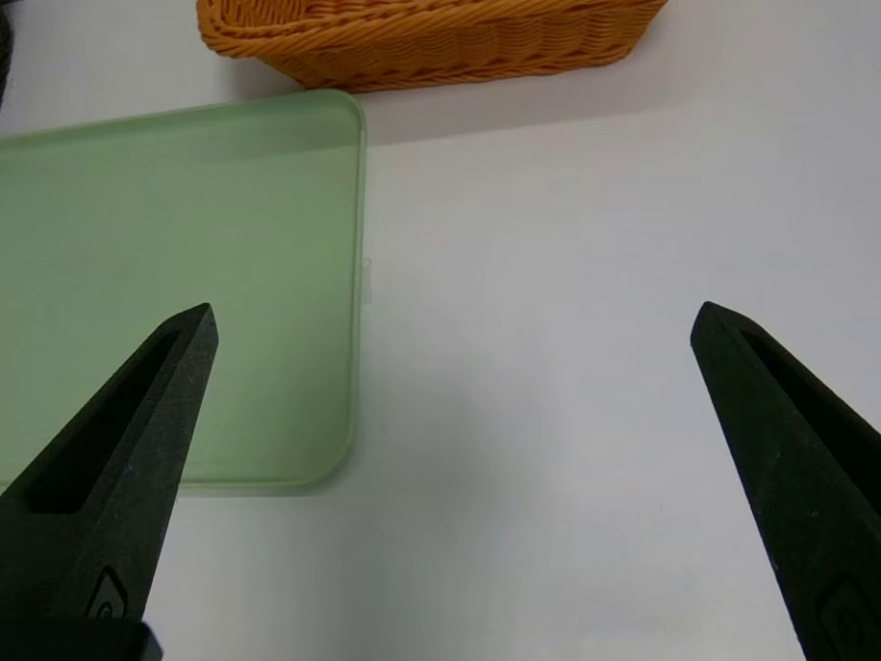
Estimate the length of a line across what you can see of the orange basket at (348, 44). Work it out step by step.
True size ≈ 25.6 cm
Edge pixels: (208, 45), (634, 45)
Apparent size = 634 − 208 = 426 px
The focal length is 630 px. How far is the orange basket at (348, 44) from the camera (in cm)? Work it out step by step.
Depth = focal length × true size / apparent size = 630 × 25.6 / 426 = 37.9 cm
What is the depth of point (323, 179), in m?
0.412
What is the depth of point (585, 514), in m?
0.309
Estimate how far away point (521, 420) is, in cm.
33.2
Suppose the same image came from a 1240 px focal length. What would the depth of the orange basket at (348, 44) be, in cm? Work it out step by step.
Depth = focal length × true size / apparent size = 1240 × 25.6 / 426 = 74.5 cm
